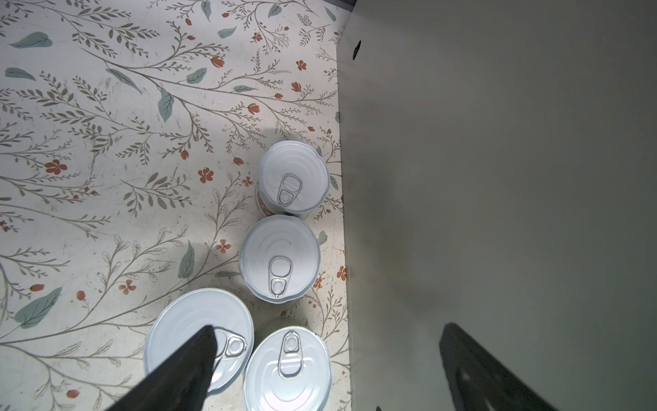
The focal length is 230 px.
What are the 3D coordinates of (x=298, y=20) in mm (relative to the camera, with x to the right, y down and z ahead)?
(-48, -280, 372)

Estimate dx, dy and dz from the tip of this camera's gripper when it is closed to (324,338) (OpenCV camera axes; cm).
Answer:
(-0.4, 9.2, 17.3)

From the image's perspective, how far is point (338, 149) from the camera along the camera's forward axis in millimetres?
339

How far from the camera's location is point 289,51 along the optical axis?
35.1 centimetres

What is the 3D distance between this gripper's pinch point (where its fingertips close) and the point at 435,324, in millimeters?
101

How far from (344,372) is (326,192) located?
0.20 m

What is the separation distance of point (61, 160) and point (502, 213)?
14.52 inches

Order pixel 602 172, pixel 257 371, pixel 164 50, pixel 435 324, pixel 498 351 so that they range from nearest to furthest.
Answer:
pixel 602 172
pixel 498 351
pixel 435 324
pixel 257 371
pixel 164 50

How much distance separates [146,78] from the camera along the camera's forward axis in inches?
10.59

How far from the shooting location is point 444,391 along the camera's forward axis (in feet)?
0.49

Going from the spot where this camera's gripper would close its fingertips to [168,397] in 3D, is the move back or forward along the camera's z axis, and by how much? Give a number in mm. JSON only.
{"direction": "back", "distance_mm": 28}

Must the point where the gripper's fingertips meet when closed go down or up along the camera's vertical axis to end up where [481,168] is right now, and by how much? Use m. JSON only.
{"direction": "up", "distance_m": 0.071}

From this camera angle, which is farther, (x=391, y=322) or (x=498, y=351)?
(x=391, y=322)

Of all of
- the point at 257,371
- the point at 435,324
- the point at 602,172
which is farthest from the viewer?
the point at 257,371

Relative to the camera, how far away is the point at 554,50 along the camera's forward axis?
105 mm

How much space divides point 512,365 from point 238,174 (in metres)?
0.28

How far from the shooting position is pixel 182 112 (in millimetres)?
274

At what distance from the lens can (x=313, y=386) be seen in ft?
0.64

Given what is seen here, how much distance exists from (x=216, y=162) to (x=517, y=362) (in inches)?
11.85

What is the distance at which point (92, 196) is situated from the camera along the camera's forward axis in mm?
224

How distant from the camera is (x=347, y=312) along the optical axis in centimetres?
28.3

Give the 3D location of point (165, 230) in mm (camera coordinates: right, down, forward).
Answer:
(-170, 24, 238)

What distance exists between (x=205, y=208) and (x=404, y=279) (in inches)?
8.57

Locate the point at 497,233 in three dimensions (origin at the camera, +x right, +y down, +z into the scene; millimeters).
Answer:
(91, 14, 125)

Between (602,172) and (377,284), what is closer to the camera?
(602,172)

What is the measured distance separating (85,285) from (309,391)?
8.59 inches

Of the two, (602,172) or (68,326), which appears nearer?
(602,172)
